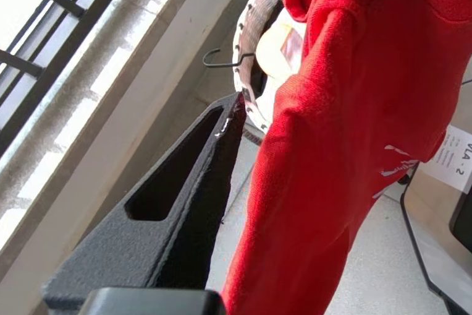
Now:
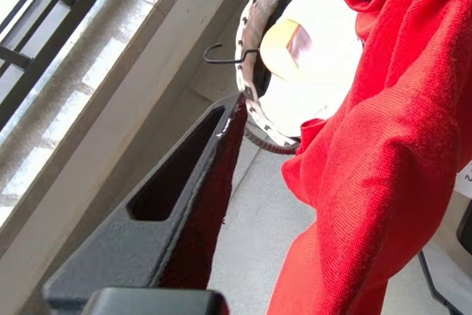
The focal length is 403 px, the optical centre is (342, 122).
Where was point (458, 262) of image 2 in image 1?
[449, 251]
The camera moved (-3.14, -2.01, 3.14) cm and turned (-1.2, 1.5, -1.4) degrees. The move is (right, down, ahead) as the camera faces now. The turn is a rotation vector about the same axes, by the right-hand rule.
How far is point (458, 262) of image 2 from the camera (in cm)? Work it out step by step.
Match in image 1: (449, 251)
Lens distortion: small
Corrected for the turn = (449, 251) rotated by (1.2, -1.5, 1.4) degrees = (434, 243)
Disparity in x = 434 − 458 = -24 px
Pixels from centre = 434 − 342 = 92 px
Depth = (focal length × move right − pixels from centre × move ahead) / disparity = (403 × (-3.14) − 92 × 3.14) / (-24) = (-1265.42 − 288.88) / (-24) = -1554.3 / (-24) = 64.8 cm
